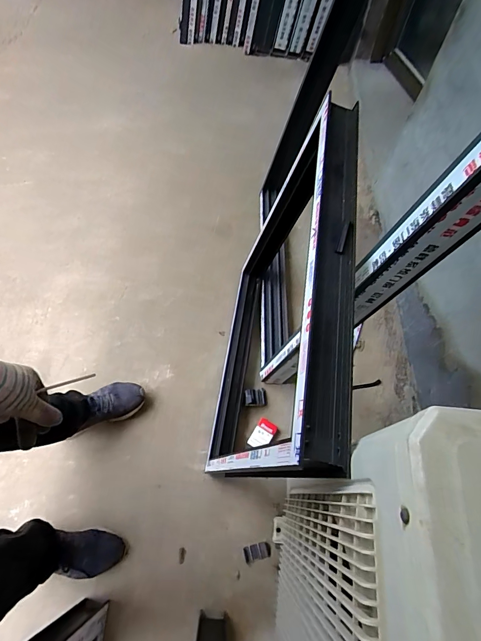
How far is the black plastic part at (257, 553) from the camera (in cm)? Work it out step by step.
Endpoints: (244, 557), (271, 547)
Physical size ≈ 7.7 cm
Apparent size = √((271 − 244)² + (557 − 547)²) = 29 px
Focal length ≈ 360 px
Distance from the camera = focal length × physical size ÷ apparent size = 360 × 7.7 ÷ 29 = 95.6 cm
